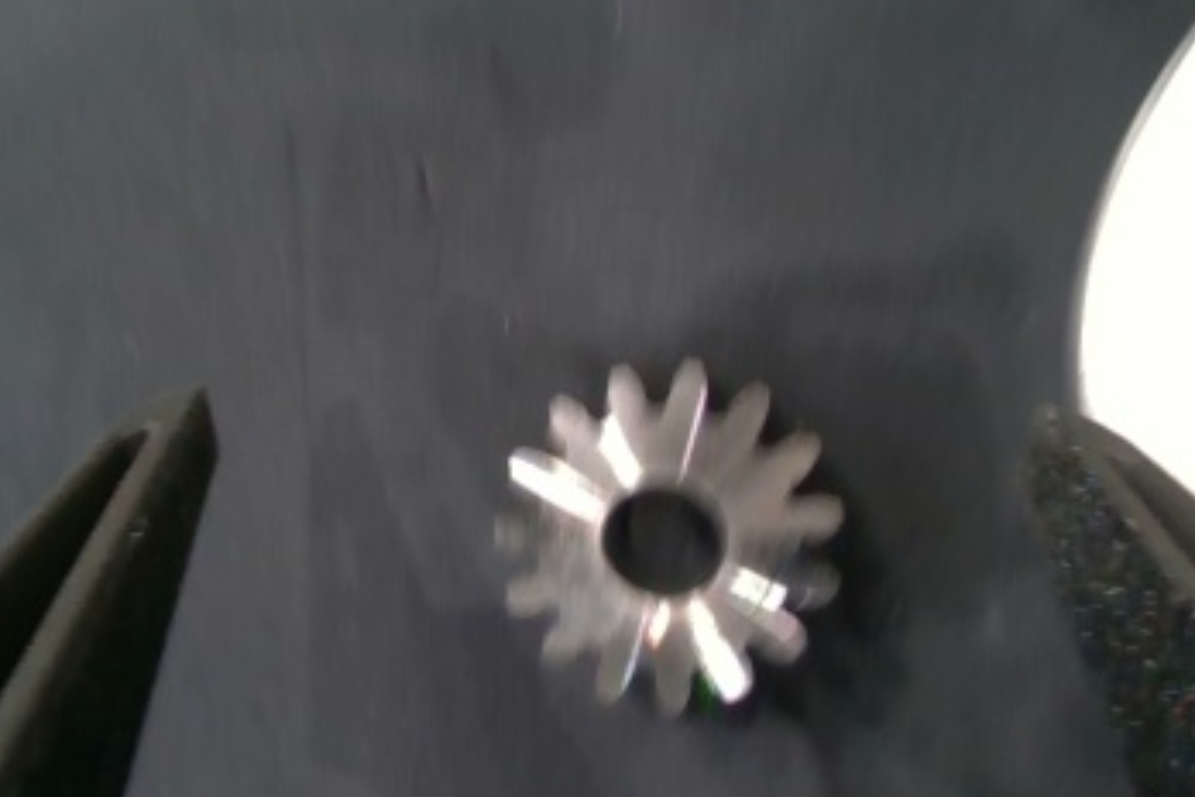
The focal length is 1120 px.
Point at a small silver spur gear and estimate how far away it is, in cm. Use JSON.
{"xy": [667, 537], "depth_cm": 14.0}
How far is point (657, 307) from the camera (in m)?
0.157
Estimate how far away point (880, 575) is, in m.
0.157
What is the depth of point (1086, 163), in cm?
14.7
